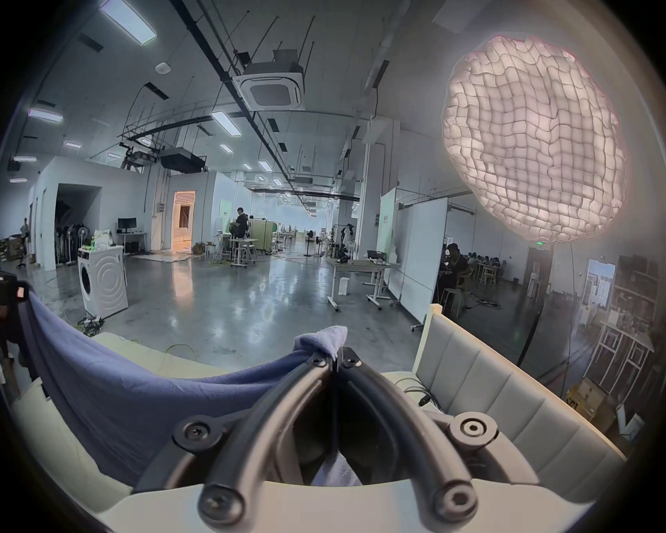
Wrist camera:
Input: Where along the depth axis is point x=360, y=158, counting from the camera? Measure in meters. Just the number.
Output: 6.198
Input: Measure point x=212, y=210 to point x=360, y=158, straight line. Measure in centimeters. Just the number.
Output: 543.6
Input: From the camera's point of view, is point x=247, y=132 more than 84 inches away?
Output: yes
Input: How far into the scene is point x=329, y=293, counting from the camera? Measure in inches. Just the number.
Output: 147.2
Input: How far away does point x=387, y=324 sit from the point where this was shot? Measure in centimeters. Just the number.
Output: 263.4
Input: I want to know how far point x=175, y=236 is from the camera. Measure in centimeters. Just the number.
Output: 581.7
